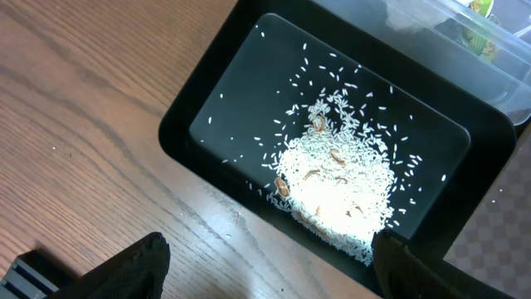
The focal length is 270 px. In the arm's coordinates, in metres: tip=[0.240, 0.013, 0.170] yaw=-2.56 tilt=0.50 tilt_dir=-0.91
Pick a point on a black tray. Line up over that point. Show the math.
Black tray: pixel (242, 115)
Where the gripper would land: (274, 191)
Gap right in the image ≈ -0.034 m
Gap up in the image ≈ 0.077 m
Image right, in the arm's axes = (cos(yaw), sin(yaw)) = (cos(-2.56), sin(-2.56)) = (-0.836, -0.549)
Image up, in the arm's axes = (-sin(yaw), cos(yaw)) = (0.549, -0.836)
Move = gap right * image right + gap up * image up = -0.034 * (-0.836, -0.549) + 0.077 * (0.549, -0.836) = (0.071, -0.046) m
Goal = tip + move = (0.240, 0.013) + (0.071, -0.046) = (0.311, -0.033) m
Distance to move = sqrt(0.071^2 + (-0.046)^2) = 0.085 m
Lined up already (within 0.02 m)? 0.085 >= 0.02, so no
